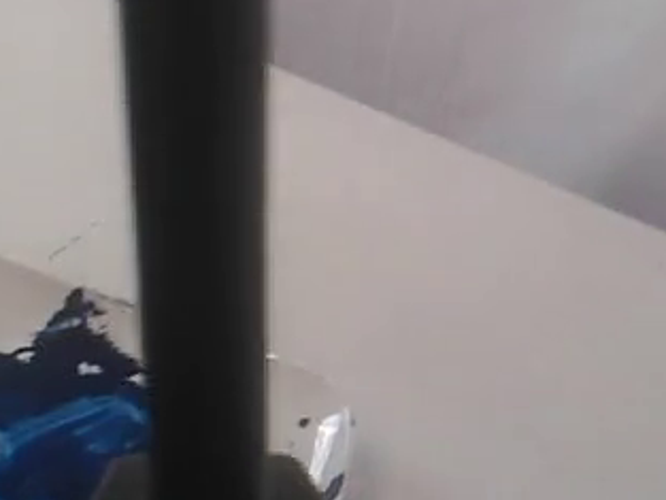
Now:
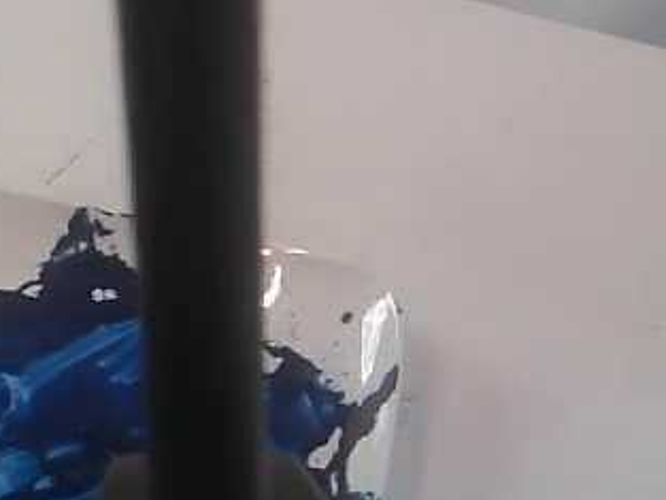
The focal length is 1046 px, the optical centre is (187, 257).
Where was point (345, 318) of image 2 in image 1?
[302, 423]
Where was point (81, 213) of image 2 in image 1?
[78, 293]
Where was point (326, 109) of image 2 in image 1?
[311, 228]
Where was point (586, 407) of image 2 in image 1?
out of view
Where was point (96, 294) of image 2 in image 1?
[82, 368]
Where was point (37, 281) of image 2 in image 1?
[30, 348]
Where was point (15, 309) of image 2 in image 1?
[8, 371]
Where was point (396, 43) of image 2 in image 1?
[382, 176]
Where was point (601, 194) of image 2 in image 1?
[544, 342]
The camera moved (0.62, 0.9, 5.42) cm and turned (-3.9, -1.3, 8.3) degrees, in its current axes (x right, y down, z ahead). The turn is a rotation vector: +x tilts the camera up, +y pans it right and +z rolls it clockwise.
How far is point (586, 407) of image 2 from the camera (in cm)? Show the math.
In image 1: out of view, so can't triangulate
Depth: about 42.1 cm
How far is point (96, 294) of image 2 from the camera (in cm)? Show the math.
In image 1: (82, 368)
Lens distortion: small
Without the rotation = (82, 368) rotated by (3.9, 1.3, -8.3) degrees = (118, 309)
Disparity in x = 118 - 96 = 22 px
Pixels from centre = 118 - 187 = -69 px
Depth = (focal length * move right - pixels from centre * move ahead) / disparity = (1046 * 0.62 - (-69) * 5.42) / 22 = (648.52 - (-373.98)) / 22 = 1022.5 / 22 = 46.5 cm
